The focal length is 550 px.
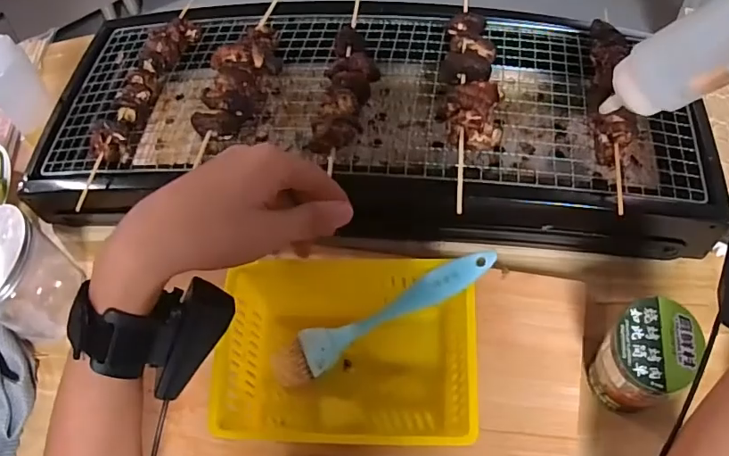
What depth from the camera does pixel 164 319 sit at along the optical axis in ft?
0.924

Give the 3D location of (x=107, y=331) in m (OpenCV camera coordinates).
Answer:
(-0.128, 0.045, 0.245)

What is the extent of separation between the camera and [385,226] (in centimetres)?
43.5

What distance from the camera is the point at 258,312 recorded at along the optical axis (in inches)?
15.03

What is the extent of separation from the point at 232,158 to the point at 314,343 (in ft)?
0.440

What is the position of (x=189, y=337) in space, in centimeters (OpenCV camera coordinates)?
(-10.0, 5.7, 29.3)

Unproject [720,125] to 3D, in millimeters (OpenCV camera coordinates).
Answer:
(326, -109, 432)

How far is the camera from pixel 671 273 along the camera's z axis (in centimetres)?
39.5

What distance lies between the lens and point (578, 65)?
17.15 inches

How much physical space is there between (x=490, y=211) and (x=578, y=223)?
7.1 centimetres

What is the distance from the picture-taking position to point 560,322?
0.361 meters

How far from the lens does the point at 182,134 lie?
0.508m

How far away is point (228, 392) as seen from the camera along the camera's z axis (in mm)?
326

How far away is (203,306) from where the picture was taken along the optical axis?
0.293 metres
